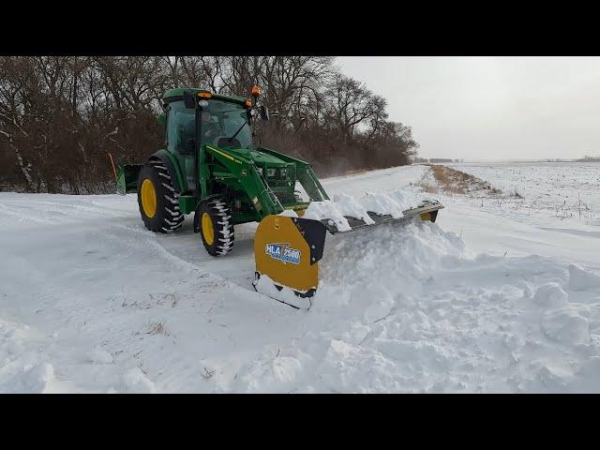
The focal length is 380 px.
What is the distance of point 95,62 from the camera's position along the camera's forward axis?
20.5 m

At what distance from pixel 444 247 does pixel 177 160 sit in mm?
4549

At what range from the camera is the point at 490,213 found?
8.58 m

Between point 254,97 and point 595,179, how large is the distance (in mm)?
26178

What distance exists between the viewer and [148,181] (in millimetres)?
6844

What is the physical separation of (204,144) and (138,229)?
224 cm

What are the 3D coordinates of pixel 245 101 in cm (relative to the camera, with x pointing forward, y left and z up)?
(660, 96, 216)

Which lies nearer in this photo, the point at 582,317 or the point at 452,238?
the point at 582,317

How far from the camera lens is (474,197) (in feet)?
41.8

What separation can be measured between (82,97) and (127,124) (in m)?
4.14

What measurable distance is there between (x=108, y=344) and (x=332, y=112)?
38.9 metres

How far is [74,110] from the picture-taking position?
67.5 feet

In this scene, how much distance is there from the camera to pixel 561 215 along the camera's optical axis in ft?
27.5

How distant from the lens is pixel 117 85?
2105 centimetres

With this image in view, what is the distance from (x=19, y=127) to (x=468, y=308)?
2209cm

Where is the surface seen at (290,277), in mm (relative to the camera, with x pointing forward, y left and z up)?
(3758, 98, -520)

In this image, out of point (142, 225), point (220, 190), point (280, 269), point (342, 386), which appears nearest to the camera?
point (342, 386)

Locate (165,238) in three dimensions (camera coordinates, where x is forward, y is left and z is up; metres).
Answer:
(6.32, 2.26, -0.23)

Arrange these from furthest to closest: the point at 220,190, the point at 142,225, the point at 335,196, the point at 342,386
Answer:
the point at 142,225
the point at 220,190
the point at 335,196
the point at 342,386

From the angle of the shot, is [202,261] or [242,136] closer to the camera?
[202,261]

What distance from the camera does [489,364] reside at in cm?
239

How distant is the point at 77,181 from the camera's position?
61.4ft

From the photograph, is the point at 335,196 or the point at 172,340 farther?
the point at 335,196
